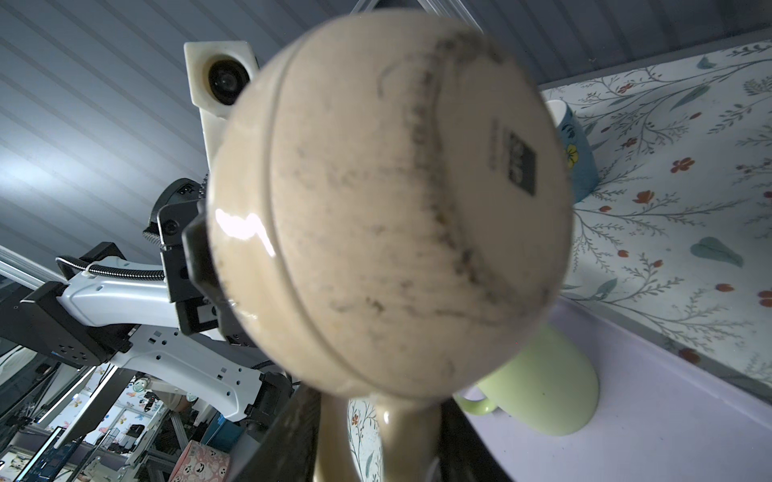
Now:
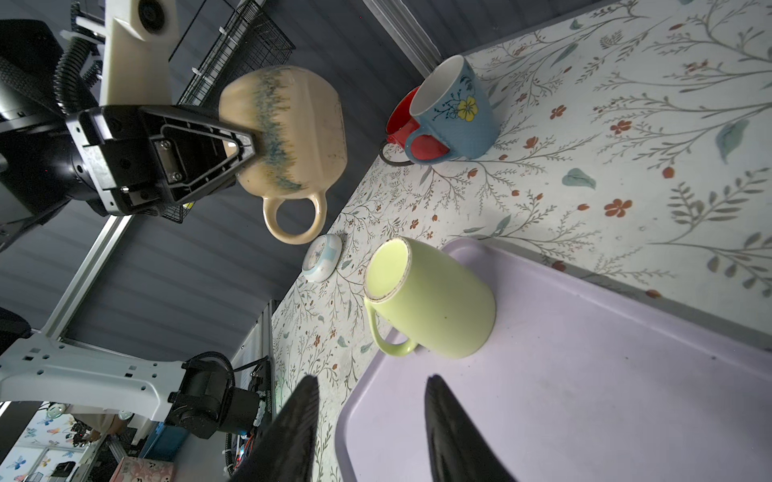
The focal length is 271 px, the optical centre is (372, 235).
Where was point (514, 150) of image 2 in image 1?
[620, 203]
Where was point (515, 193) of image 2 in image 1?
[623, 254]
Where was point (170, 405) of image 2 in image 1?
[245, 416]
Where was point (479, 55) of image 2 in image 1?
[571, 88]
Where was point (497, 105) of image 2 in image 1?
[596, 148]
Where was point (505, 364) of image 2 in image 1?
[613, 458]
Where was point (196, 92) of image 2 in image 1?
hidden
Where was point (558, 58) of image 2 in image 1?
[681, 101]
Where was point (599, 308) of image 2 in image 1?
[758, 425]
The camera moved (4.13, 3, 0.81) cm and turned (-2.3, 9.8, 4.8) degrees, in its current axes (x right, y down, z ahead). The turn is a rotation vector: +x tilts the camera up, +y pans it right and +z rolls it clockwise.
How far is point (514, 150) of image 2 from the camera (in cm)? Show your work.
In image 1: (620, 203)
Lens distortion: small
With the camera's turn undone = (620, 203) rotated by (2.3, -9.8, -4.8) degrees = (544, 180)
Shift in x = 544 - 514 = 30 px
Pixels from centre = 544 - 372 = 172 px
Depth = (focal length · move right - pixels from centre · move ahead) / shift = (271 · 4.13 - 172 · 0.81) / 30 = (1119.23 - 139.32) / 30 = 979.91 / 30 = 32.7 cm
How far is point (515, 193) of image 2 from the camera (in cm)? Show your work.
In image 1: (623, 254)
Lens distortion: small
With the camera's turn undone = (623, 254) rotated by (2.3, -9.8, -4.8) degrees = (548, 225)
Shift in x = 548 - 515 = 33 px
Pixels from centre = 548 - 372 = 176 px
Depth = (focal length · move right - pixels from centre · move ahead) / shift = (271 · 4.13 - 176 · 0.81) / 33 = (1119.23 - 142.56) / 33 = 976.67 / 33 = 29.6 cm
